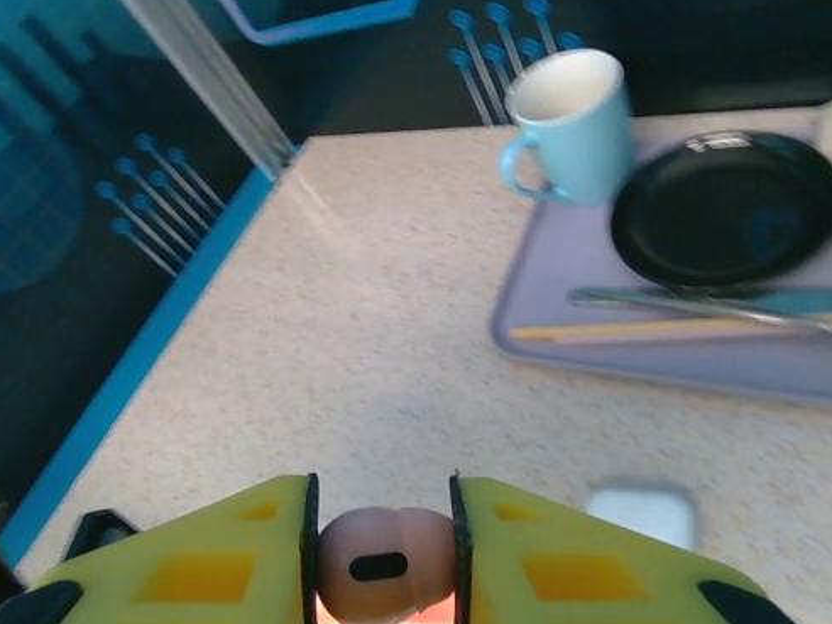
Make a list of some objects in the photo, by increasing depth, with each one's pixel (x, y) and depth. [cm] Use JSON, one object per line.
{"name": "white plastic object", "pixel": [667, 513], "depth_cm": 35.5}
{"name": "light blue mug", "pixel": [572, 109], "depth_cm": 52.5}

